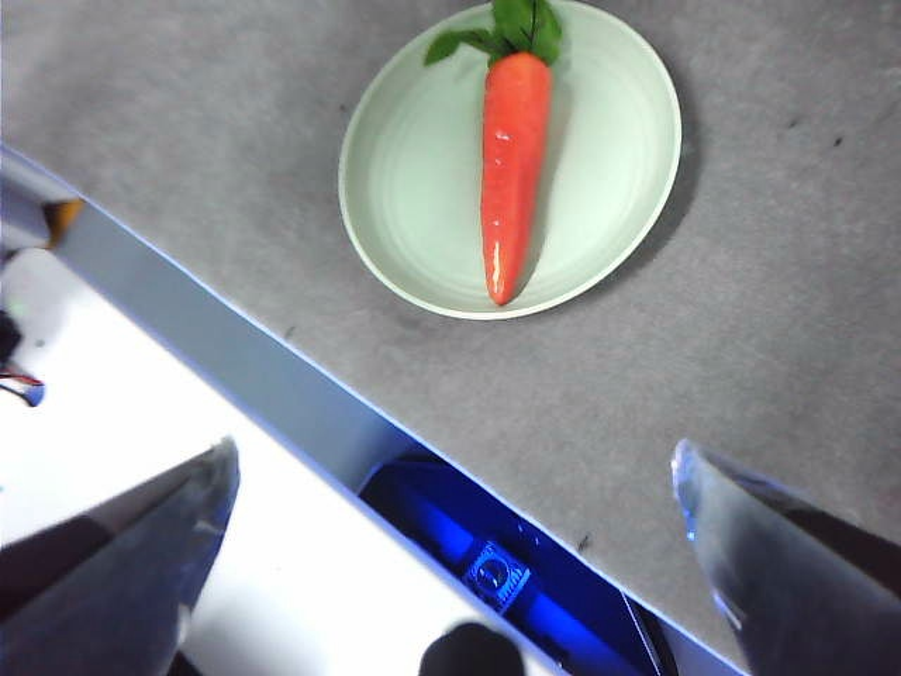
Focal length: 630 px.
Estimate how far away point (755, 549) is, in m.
0.10
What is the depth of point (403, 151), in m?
0.41
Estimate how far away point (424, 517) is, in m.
0.96
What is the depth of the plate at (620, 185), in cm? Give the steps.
Physical size ≈ 19.8 cm
Edges: (339, 169), (678, 153)
Size in pixels = sqrt((678 - 339)^2 + (169 - 153)^2) = 339 px
Distance from the camera = focal length * physical size / size in pixels = 630 * 19.8 / 339 = 36.8 cm
